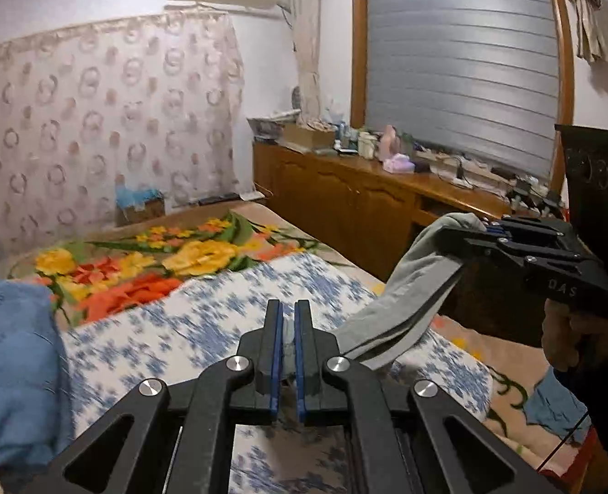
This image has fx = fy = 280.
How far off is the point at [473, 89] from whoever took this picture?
125.4 cm
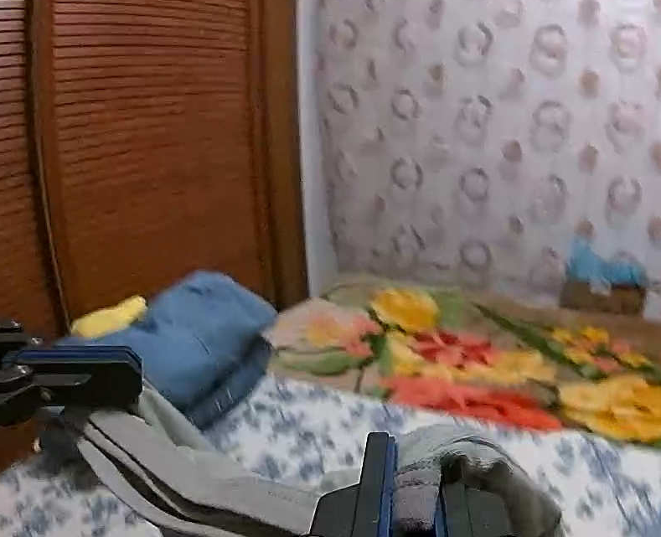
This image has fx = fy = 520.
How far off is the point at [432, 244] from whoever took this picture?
247.2 cm
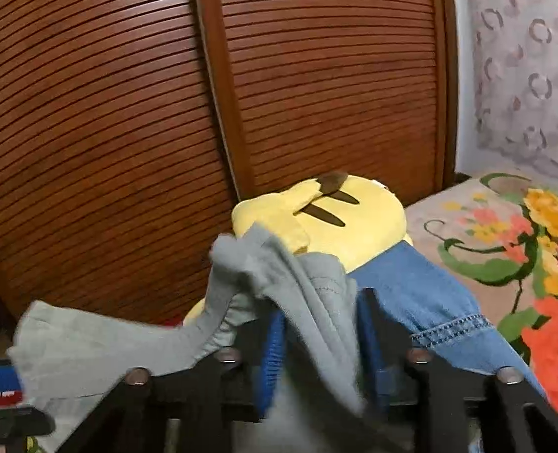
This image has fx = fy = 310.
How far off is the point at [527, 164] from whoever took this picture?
141.3 cm
